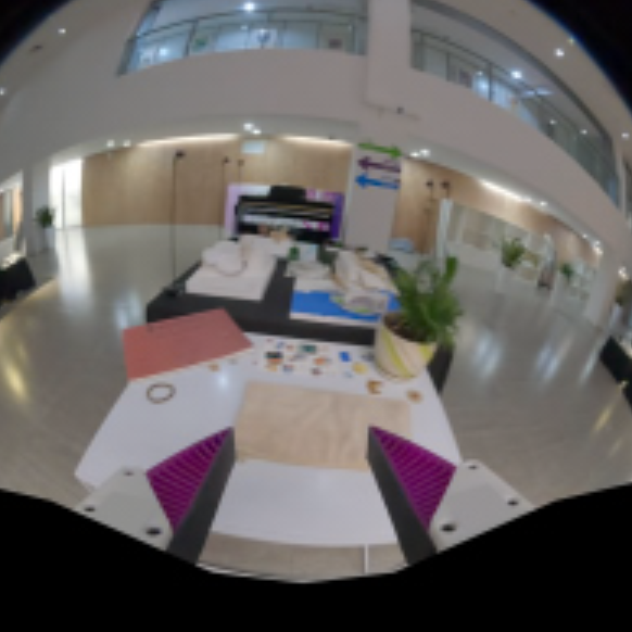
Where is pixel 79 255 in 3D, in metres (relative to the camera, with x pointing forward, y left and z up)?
(3.801, 4.341, 1.171)

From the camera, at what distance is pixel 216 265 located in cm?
118.4

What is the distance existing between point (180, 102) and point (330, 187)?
3.447 meters

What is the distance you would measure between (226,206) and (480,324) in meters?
4.996

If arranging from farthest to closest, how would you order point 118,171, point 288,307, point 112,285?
point 118,171 → point 112,285 → point 288,307

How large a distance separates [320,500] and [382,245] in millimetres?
3871

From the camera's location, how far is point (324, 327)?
40.19 inches

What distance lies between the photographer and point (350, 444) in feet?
1.779

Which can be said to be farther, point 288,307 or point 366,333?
point 288,307

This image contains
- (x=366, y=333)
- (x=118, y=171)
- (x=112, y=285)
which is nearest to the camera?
(x=366, y=333)

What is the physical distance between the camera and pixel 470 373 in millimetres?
2264

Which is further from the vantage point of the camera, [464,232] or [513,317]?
[464,232]

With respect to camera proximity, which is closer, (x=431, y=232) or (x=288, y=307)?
(x=288, y=307)

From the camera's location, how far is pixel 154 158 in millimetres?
4841

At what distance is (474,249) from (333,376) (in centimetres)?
622.5

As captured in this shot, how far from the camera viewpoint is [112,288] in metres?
2.868

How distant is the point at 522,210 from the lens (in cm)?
511.0

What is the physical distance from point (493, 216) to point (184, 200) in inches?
272.37

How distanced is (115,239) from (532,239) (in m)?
9.615

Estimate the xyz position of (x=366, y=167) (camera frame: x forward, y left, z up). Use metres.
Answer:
(3.369, -0.682, 1.958)

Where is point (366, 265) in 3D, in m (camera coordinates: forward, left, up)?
(1.529, -0.277, 0.277)

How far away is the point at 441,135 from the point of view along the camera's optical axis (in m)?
3.010

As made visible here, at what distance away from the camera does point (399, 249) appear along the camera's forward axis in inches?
226.12
